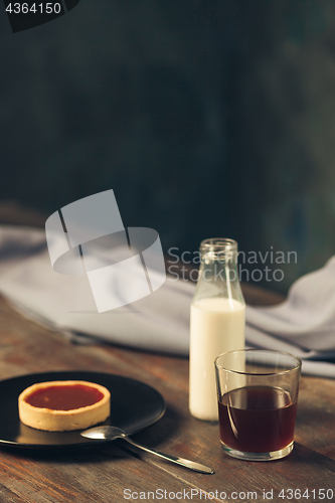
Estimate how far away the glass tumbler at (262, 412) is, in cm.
110.7
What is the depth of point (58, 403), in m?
1.154
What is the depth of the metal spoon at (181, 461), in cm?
111.1
